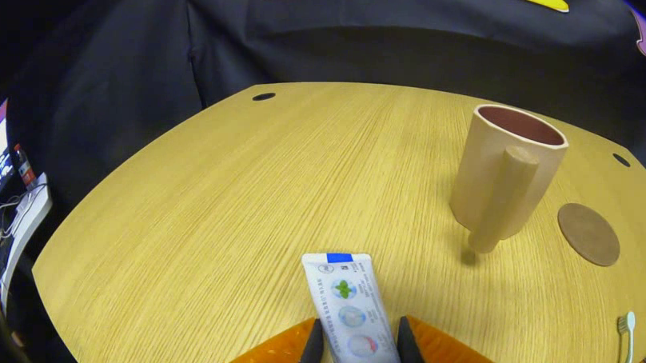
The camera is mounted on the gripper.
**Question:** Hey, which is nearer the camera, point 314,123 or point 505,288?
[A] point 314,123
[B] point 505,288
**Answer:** [B]

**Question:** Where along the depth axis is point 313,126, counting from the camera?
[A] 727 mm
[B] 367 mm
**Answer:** [B]

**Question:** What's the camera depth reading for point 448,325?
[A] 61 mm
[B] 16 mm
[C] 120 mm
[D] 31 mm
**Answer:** [C]

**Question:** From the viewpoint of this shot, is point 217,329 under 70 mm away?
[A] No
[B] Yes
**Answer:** [A]

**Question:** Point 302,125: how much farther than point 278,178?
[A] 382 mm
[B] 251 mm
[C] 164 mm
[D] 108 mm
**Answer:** [D]

